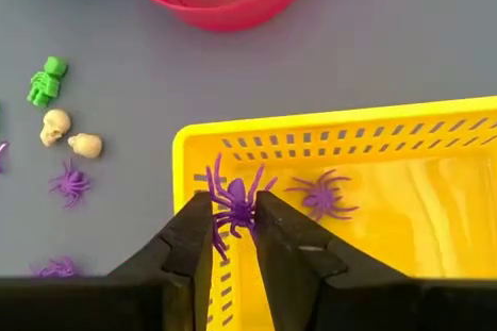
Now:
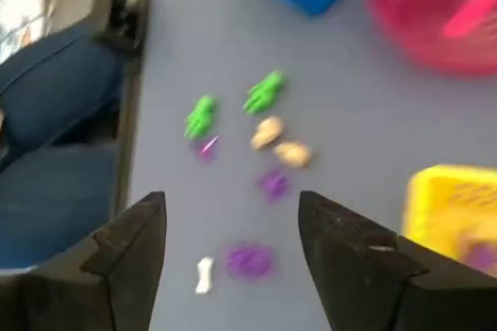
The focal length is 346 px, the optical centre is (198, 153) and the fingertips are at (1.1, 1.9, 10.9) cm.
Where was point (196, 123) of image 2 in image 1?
out of view
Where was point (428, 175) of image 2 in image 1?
[181, 136]
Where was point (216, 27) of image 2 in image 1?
out of view
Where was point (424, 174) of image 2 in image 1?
[178, 136]
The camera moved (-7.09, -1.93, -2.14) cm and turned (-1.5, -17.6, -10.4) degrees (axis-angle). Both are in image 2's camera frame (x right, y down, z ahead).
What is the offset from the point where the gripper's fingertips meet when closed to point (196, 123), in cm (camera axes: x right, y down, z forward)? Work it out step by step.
Same point in image 1: out of view, so can't triangulate
Depth ≈ 30.0 cm
Right of the camera = (x − centre x) × depth / focal length = (196 − 198) × 30.0 / 346 = -0.2 cm
Down from the camera = (y − centre y) × depth / focal length = (123 − 153) × 30.0 / 346 = -2.6 cm
From the fingertips = (right, down, depth) − fingertips = (-0.2, -2.6, 30.0) − (1.1, 1.9, 10.9) = (-1.3, -4.5, 19.1) cm
Is that point where the fingertips would close? no
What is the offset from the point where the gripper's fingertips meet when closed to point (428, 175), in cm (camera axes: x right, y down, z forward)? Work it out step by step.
Same point in image 1: (181, 136)
Lens distortion: small
With the camera's turn undone = (181, 136) rotated by (1.5, 17.6, 10.4) degrees = (293, 133)
Parallax in x = 293 − 428 = -135 px
Pixels from centre = 293 − 198 = 95 px
Depth = (focal length × move right − pixels from centre × move ahead) / parallax = (346 × (-7.09) − 95 × (-2.14)) / (-135) = (-2453.14 − (-203.3)) / (-135) = -2249.84 / (-135) = 16.7 cm
Right of the camera = (x − centre x) × depth / focal length = (428 − 198) × 16.7 / 346 = 11.1 cm
Down from the camera = (y − centre y) × depth / focal length = (175 − 153) × 16.7 / 346 = 1.1 cm
From the fingertips = (right, down, depth) − fingertips = (11.1, 1.1, 16.7) − (1.1, 1.9, 10.9) = (10.0, -0.8, 5.8) cm
Is that point where the fingertips would close? no
